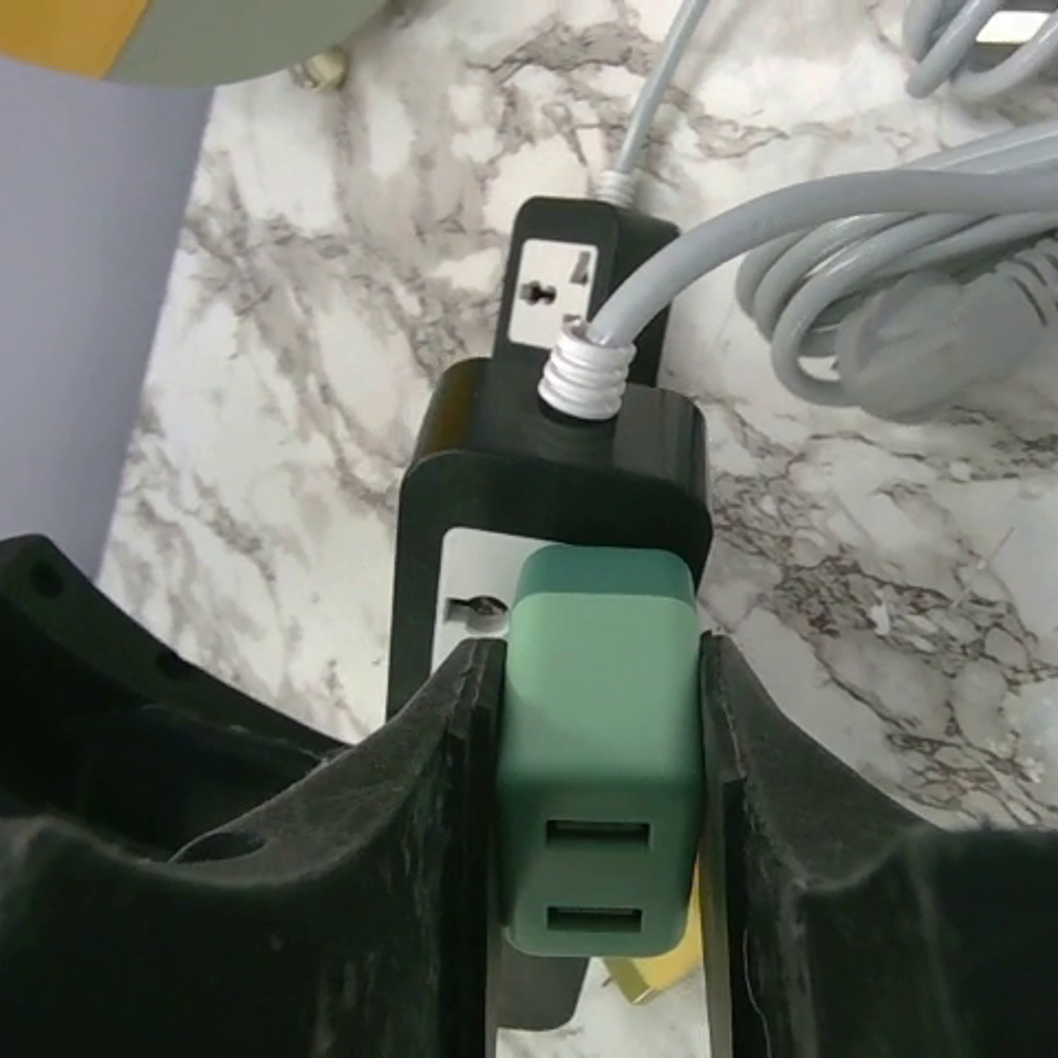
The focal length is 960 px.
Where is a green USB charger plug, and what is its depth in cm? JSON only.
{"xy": [602, 737], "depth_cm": 12.0}
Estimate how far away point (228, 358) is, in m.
0.506
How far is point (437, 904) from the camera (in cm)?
7.9
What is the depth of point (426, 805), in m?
0.085
